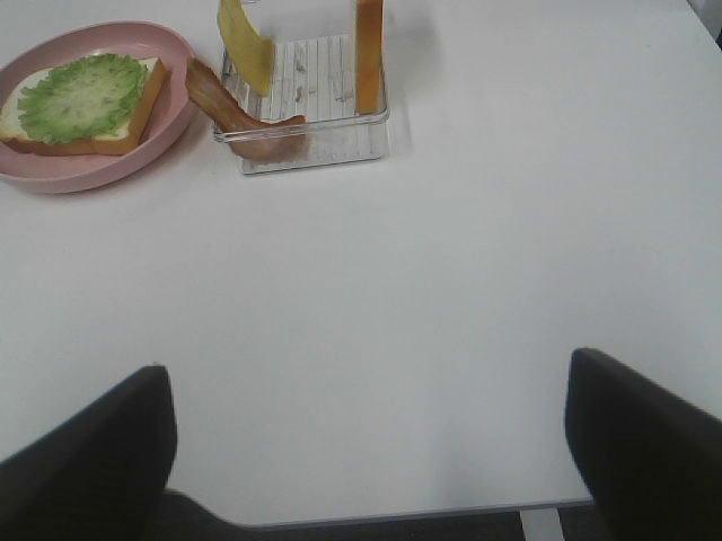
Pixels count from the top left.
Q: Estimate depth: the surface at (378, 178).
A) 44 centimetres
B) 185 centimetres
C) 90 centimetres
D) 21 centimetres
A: A) 44 centimetres
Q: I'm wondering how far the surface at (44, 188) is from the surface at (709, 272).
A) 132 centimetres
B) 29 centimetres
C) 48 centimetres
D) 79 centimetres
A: C) 48 centimetres
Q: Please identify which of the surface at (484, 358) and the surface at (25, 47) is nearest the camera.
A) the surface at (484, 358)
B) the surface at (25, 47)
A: A) the surface at (484, 358)
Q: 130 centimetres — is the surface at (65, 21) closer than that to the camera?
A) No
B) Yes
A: B) Yes
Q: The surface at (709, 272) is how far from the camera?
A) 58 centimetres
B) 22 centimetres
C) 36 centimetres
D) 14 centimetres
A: C) 36 centimetres
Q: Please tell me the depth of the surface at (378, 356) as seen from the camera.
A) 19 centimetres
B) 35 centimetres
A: B) 35 centimetres
